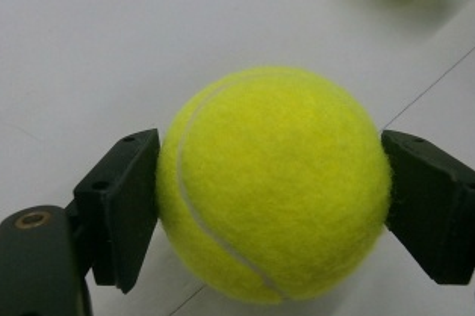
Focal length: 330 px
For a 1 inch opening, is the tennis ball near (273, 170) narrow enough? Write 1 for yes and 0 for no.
0
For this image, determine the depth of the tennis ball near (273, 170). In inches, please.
3.1 inches
